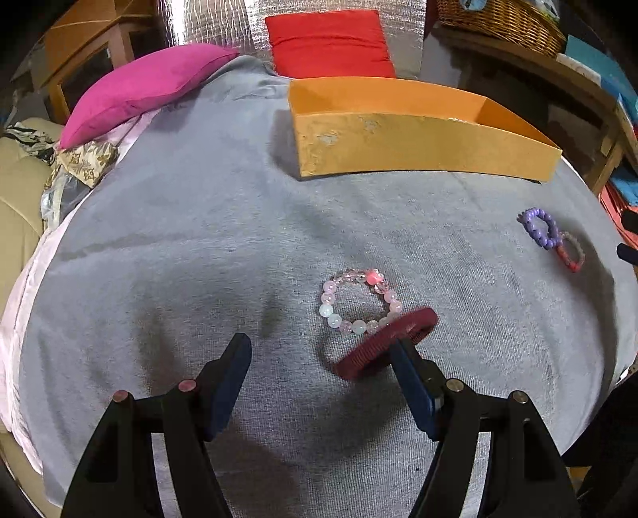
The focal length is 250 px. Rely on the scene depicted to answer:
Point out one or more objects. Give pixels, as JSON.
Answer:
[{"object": "dark red ribbed bangle", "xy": [385, 343]}]

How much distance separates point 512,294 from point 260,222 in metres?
0.201

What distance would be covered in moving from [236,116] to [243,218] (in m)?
0.289

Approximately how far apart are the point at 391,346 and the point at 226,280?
111 mm

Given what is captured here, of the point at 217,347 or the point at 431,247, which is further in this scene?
the point at 431,247

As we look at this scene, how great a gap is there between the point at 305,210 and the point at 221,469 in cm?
18.8

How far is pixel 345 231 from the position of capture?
177mm

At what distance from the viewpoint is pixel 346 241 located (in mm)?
171

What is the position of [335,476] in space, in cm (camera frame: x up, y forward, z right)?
(-10.1, 9.0, 0.9)

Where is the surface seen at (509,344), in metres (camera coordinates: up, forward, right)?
(-0.046, 0.118, 0.123)

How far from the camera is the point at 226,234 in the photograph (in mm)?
181

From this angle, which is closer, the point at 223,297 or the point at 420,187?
the point at 223,297

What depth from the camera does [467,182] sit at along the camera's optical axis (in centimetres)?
20.8

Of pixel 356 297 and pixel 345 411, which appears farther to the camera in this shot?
pixel 356 297

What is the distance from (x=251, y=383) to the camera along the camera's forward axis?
0.119m

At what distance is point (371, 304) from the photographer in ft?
0.464

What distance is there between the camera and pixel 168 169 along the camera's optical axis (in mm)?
262

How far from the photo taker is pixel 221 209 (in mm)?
200
